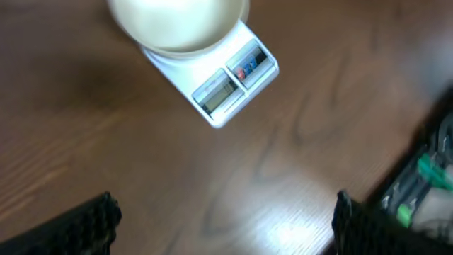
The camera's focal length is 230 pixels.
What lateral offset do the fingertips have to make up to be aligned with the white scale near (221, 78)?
left 1.0 cm
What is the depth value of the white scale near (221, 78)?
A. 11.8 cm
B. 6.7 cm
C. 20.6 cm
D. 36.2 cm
D. 36.2 cm
